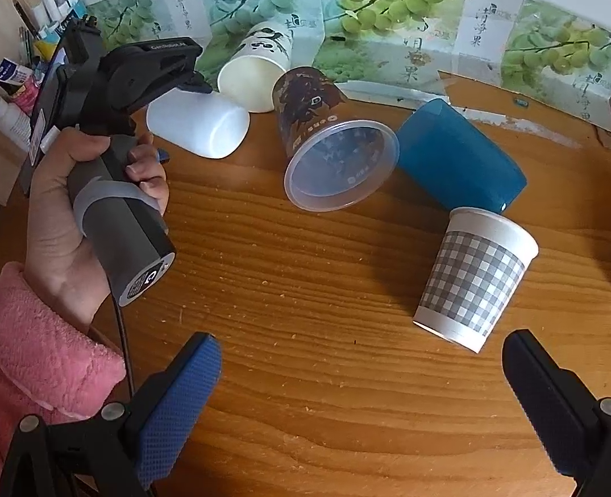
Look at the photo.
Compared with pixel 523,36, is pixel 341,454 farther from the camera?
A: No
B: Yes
A
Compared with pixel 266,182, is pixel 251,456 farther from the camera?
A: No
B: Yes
A
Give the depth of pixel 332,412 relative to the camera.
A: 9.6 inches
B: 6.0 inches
A
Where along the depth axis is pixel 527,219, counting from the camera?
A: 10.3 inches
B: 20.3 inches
A
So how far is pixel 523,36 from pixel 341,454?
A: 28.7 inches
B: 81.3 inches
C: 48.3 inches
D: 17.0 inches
D
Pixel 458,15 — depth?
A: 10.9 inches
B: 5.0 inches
A
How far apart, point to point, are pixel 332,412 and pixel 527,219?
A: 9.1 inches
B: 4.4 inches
A
